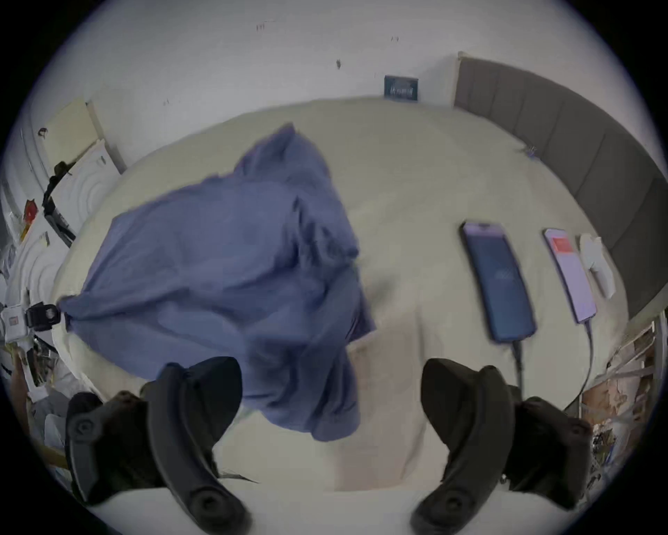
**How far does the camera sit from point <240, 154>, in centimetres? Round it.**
37

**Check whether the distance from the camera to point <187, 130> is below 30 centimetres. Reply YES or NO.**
NO.

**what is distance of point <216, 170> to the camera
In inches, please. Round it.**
13

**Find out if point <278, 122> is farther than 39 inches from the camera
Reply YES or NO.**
NO.

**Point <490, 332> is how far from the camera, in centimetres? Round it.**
15

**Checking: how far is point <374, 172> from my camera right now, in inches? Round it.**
11

